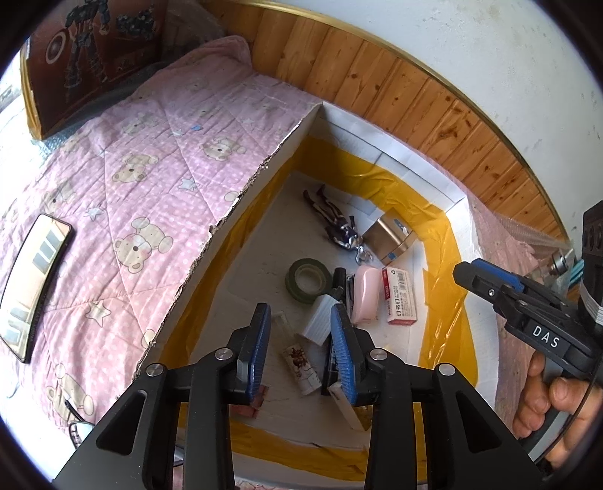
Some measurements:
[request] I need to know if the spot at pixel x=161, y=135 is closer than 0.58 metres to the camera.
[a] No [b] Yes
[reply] b
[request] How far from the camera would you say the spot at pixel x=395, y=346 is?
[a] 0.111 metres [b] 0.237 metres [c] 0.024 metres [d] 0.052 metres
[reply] b
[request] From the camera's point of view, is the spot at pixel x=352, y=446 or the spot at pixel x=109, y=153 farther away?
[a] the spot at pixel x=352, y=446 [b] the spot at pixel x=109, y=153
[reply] b
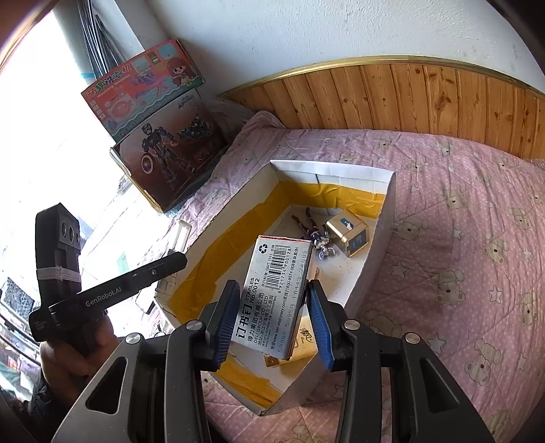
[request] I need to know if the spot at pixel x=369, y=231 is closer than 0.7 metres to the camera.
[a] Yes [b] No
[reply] a
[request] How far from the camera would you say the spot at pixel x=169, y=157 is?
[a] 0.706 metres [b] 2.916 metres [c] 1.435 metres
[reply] a
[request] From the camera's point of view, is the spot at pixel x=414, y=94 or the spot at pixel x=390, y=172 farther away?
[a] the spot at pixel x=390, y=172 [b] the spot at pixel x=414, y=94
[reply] b
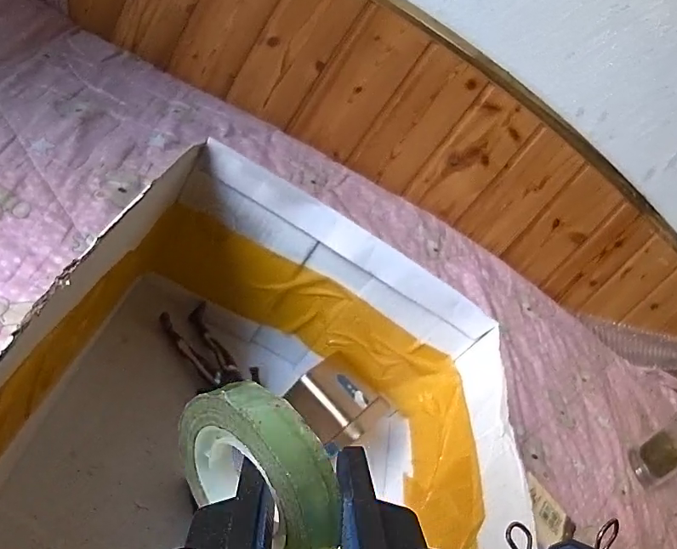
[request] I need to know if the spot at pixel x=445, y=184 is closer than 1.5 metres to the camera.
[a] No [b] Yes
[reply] b
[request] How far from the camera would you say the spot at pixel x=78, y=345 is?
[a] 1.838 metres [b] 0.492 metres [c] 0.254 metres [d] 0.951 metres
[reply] c
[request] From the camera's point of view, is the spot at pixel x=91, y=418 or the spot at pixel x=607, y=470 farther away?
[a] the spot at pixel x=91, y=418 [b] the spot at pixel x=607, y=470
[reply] b
